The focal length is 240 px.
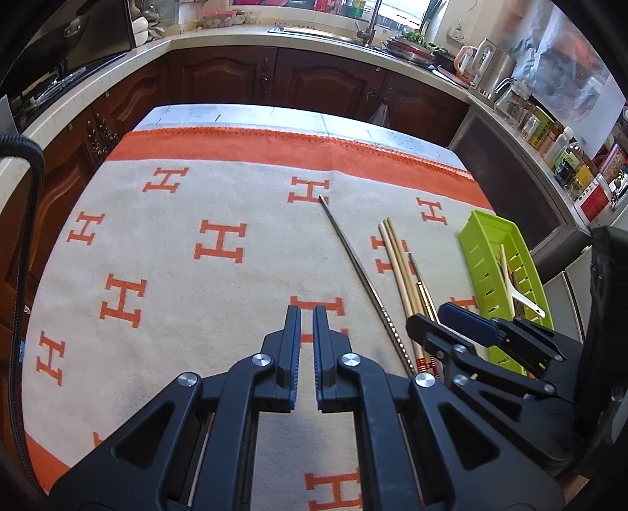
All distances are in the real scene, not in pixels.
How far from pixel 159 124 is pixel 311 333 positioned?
0.40 meters

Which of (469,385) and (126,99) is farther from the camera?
(126,99)

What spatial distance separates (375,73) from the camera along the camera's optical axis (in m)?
0.64

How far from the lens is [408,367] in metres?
0.18

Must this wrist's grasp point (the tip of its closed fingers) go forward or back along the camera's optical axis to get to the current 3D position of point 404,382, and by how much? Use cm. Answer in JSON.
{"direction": "back", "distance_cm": 5.9}

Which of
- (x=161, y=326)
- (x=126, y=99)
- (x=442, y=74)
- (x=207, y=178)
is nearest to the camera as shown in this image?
(x=161, y=326)

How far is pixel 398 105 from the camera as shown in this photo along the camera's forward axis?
739 mm

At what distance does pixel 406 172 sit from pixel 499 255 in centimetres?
20.0

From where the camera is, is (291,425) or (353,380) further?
(291,425)

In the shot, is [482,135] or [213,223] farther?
[482,135]

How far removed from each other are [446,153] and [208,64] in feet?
2.45

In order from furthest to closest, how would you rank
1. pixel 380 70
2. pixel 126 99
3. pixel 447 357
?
pixel 380 70 → pixel 126 99 → pixel 447 357

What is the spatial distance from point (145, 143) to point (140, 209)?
14.6 centimetres

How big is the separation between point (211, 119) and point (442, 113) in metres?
0.86

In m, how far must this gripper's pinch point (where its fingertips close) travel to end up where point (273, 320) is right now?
0.07

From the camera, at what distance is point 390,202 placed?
0.29 meters

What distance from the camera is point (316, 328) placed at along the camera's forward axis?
0.10m

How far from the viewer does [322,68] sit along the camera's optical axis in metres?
0.63

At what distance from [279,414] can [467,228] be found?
0.30 metres

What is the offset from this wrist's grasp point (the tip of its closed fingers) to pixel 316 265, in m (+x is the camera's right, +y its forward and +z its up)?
(0.008, 0.092, 0.017)

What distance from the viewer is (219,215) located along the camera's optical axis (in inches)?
9.20

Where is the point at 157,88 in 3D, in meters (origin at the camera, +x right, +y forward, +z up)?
(-0.466, 0.520, 0.488)

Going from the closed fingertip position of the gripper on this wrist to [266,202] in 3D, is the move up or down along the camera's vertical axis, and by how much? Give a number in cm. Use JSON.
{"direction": "up", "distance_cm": 8.1}

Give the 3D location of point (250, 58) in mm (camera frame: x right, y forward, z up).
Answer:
(-179, 573, 586)

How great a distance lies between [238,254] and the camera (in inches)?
8.40

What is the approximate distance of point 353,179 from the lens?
0.30 m

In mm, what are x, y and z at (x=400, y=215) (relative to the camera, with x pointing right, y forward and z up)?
(117, 286, 38)
